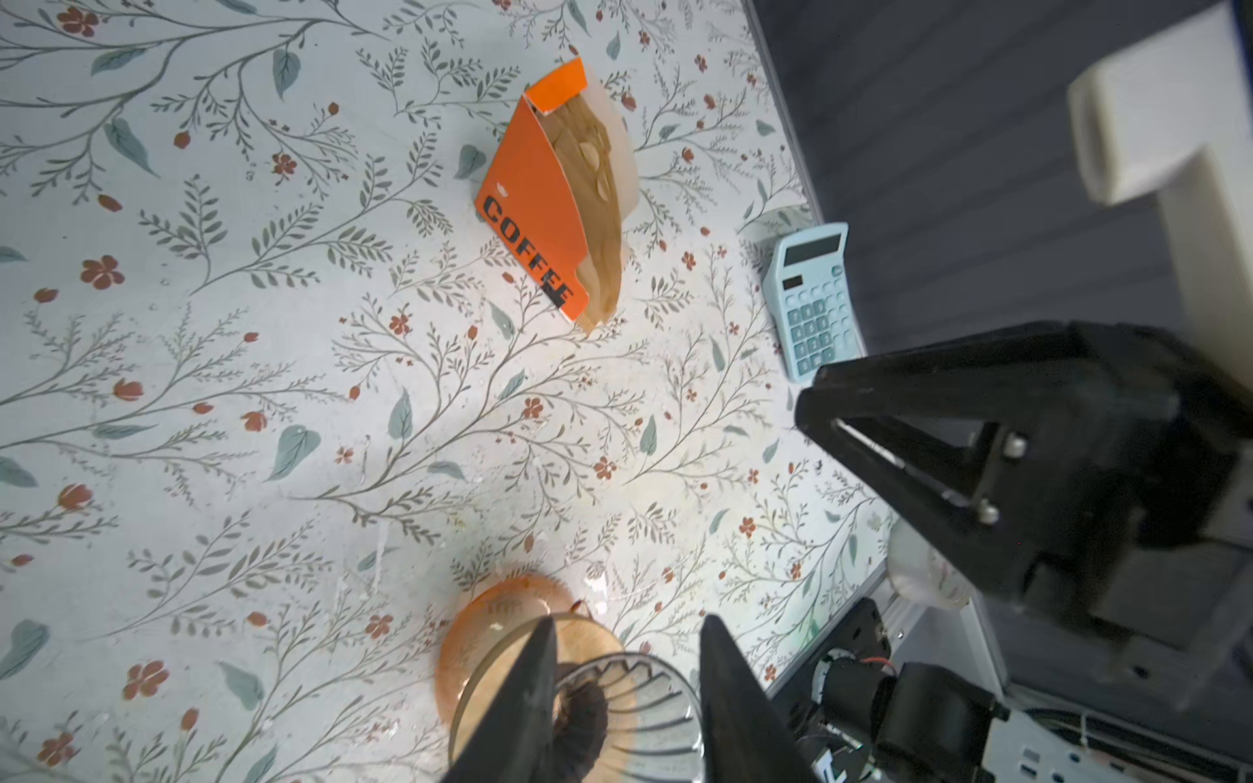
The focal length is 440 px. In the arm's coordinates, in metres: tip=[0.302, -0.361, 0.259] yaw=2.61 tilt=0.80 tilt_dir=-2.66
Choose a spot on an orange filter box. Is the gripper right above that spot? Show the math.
Orange filter box: pixel (524, 202)
Going straight down, the gripper lands at: (454, 533)
Gap right in the picture ≈ 0.022 m
Gap up in the picture ≈ 0.204 m
Picture right, in the arm's axes = (cos(yaw), sin(yaw)) = (cos(2.61), sin(2.61)) = (-0.862, 0.507)
Picture up, in the arm's axes = (-sin(yaw), cos(yaw)) = (-0.507, -0.862)
Move = gap right · picture right + gap up · picture up = 0.022 · (-0.862, 0.507) + 0.204 · (-0.507, -0.862) = (-0.122, -0.165) m
New position = tip + move = (0.302, -0.361) + (-0.122, -0.165) = (0.180, -0.526) m
Length of the move = √((-0.122)² + (-0.165)²) = 0.205 m
Lined up (within 0.02 m)? 0.205 ≥ 0.02, so no
